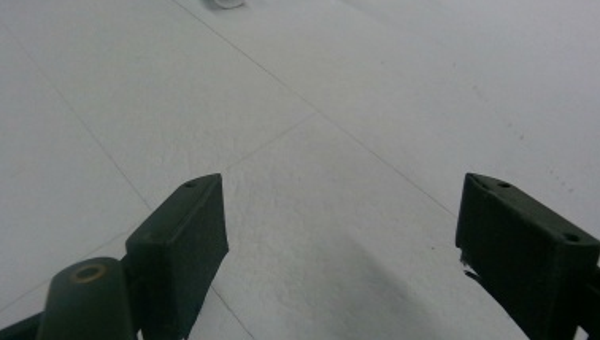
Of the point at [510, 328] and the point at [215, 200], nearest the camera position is the point at [215, 200].
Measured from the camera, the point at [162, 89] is 182 mm away.
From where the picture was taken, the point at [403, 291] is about 127 mm away.
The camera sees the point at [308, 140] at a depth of 168 mm.
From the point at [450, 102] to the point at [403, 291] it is 116 mm.
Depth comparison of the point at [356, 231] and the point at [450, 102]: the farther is the point at [450, 102].
